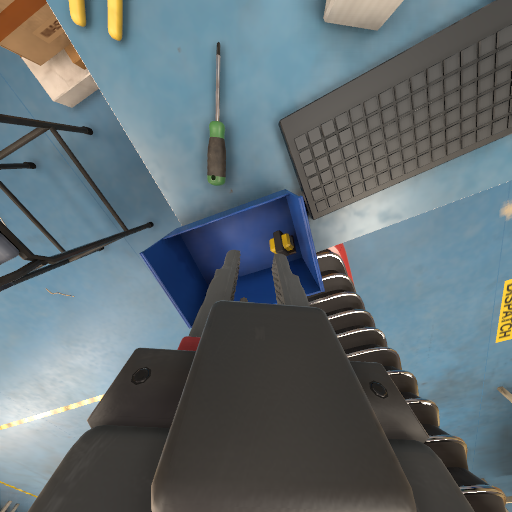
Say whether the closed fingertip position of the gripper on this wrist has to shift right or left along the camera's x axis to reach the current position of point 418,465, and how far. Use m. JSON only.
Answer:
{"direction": "right", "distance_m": 0.034}

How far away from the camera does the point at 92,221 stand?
1017 mm

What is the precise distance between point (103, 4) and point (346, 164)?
0.351 meters

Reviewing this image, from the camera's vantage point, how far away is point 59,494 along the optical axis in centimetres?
3.1

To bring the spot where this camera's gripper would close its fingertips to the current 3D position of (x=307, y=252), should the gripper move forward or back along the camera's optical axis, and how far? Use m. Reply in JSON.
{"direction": "forward", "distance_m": 0.089}

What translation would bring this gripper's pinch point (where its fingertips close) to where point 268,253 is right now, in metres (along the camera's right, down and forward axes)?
(0.023, -0.008, 0.171)

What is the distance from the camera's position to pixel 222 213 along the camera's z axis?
28.9 centimetres

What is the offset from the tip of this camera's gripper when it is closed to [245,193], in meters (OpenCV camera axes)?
(-0.017, -0.106, 0.131)

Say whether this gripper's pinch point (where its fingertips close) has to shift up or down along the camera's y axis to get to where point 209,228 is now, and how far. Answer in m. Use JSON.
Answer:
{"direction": "up", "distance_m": 0.052}

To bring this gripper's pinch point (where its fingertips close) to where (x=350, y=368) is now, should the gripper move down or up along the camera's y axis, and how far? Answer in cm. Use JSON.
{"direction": "down", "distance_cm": 1.8}

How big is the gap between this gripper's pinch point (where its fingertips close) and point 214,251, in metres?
0.187

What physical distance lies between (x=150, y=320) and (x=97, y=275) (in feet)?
1.458

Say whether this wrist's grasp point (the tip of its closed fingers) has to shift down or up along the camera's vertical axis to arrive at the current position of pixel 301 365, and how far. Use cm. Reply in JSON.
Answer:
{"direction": "down", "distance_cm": 1.7}

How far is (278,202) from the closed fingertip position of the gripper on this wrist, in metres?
0.166

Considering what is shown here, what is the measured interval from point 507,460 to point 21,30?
16.817 ft

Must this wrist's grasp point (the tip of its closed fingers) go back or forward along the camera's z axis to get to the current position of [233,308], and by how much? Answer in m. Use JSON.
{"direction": "back", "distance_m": 0.122}

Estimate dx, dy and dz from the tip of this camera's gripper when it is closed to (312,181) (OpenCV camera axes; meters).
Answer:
(0.084, -0.115, 0.106)

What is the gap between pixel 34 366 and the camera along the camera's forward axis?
4.965ft

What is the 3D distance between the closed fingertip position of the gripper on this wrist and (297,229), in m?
0.142

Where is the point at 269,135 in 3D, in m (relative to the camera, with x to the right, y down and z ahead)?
(0.020, -0.175, 0.267)
